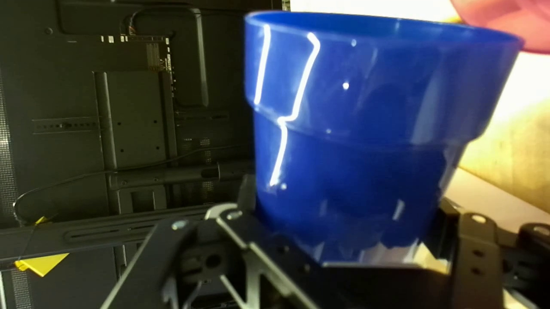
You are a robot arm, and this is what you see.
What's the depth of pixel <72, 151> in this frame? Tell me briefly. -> Maybe 35.0 inches.
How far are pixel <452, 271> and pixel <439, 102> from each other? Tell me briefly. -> 1.8 inches
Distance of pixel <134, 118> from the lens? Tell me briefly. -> About 36.5 inches.
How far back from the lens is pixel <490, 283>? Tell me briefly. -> Roughly 3.1 inches from the viewpoint.
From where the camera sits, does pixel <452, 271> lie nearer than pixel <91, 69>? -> yep
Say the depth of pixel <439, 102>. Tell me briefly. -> 3.2 inches or so.
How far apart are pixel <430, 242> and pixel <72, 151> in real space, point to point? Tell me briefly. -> Around 38.9 inches, point to point.
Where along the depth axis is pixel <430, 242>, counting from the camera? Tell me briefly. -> Estimated at 5.4 inches.
